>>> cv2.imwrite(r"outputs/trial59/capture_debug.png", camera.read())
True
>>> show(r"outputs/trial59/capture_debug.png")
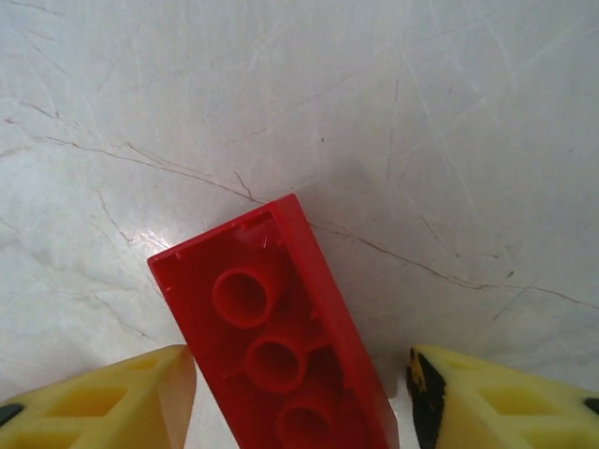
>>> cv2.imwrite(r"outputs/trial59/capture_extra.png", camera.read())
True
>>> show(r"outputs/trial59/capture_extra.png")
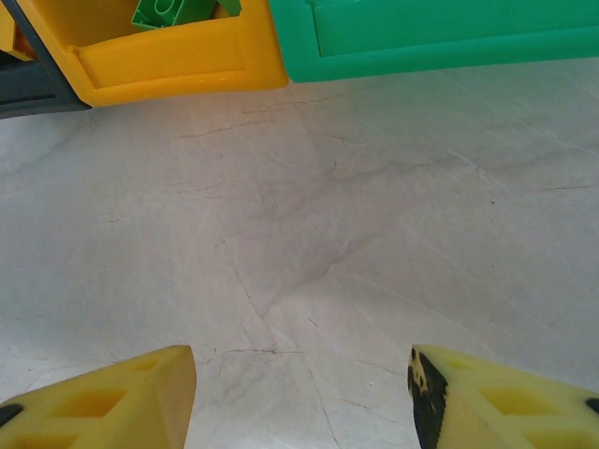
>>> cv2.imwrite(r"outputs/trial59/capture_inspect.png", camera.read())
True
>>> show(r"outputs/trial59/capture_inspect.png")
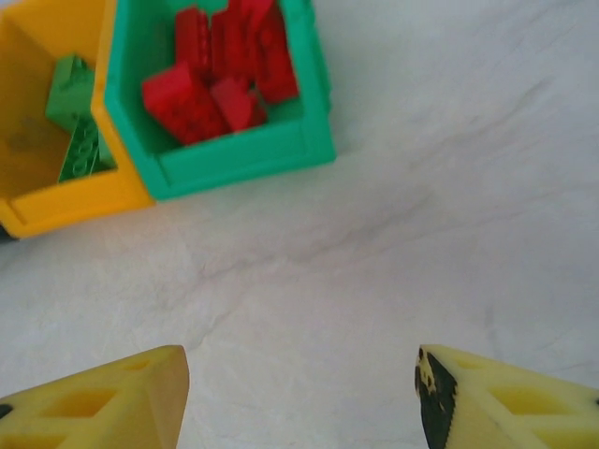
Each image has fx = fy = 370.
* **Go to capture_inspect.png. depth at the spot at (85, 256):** 11 inches
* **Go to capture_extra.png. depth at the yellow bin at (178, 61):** 7 inches
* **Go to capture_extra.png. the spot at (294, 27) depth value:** 5 inches
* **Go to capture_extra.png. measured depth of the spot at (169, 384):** 3 inches
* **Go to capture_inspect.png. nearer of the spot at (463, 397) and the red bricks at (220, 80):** The spot at (463, 397)
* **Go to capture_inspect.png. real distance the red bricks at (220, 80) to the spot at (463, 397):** 10 inches
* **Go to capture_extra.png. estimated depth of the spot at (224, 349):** 7 inches
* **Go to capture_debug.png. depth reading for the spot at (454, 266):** 3 inches
